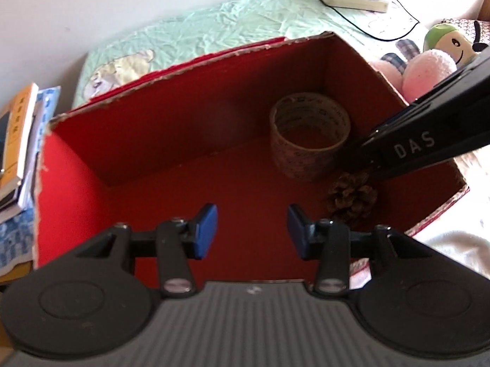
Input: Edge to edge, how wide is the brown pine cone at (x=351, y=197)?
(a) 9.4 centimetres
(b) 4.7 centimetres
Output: b
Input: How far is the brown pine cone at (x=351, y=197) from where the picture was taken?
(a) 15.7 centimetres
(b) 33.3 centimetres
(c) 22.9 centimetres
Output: c
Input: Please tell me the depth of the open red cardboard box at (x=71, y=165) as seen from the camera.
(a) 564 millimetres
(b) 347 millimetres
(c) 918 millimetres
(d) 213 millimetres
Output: d
